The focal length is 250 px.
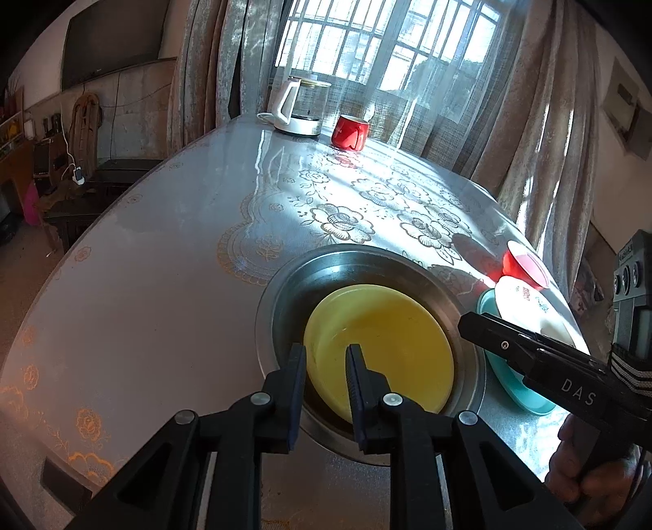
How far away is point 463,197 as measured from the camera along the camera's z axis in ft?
2.01

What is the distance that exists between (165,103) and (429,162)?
4.268 ft

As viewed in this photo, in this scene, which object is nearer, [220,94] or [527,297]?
[527,297]

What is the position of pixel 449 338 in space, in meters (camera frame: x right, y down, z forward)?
(0.109, 0.047, 0.195)

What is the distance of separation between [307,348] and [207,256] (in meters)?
0.16

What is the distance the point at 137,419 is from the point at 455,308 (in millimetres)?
273

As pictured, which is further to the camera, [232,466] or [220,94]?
[220,94]

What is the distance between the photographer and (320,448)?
149mm

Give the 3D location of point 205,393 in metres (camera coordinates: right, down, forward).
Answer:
(-0.085, 0.078, 0.155)

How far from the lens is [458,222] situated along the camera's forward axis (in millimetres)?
469

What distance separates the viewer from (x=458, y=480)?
47 mm

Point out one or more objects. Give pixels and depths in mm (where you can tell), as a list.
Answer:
- teal plate (514, 387): 198 mm
- glass kettle (300, 108)
- round table (163, 265): 217 mm
- steel basin (285, 281): 174 mm
- red mug (349, 133): 544 mm
- yellow plate (391, 343): 205 mm

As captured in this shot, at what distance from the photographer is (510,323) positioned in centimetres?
14.5

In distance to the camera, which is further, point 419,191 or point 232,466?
point 419,191

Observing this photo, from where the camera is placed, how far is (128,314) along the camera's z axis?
172 millimetres

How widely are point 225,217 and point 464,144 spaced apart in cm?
118.3

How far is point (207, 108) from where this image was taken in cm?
81.6

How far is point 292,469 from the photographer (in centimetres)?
13.5
